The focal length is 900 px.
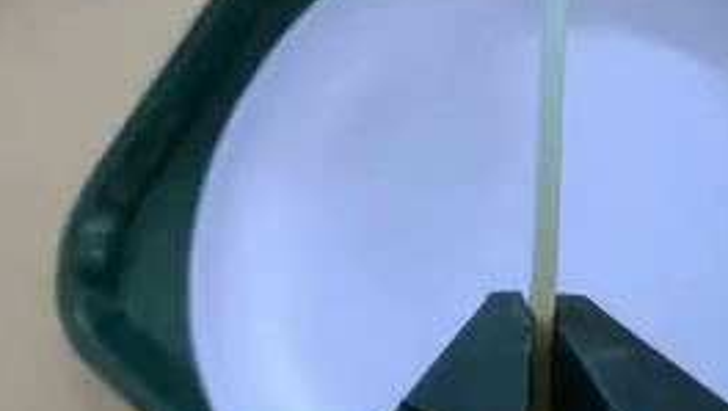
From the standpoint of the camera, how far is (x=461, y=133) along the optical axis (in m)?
0.352

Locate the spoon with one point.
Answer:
(555, 28)

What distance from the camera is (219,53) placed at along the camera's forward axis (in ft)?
1.466

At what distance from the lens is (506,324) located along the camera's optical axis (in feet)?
0.306

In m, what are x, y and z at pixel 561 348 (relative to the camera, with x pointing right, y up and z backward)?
(0.020, -0.015, -0.090)

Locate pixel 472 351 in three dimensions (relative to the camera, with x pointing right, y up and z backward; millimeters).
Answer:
(11, -14, -86)

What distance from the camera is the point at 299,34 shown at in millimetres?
380

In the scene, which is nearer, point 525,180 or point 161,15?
point 525,180

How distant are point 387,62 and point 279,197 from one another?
7.1 centimetres

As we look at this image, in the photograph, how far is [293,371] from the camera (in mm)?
342

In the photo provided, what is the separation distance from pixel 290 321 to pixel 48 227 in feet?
0.602

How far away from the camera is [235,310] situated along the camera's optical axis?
0.356m

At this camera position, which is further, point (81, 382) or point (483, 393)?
point (81, 382)

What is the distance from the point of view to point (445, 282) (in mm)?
333

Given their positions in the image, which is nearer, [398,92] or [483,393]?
[483,393]

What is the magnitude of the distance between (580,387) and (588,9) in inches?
10.78

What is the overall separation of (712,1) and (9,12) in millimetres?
432

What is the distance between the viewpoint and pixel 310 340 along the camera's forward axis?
13.64 inches
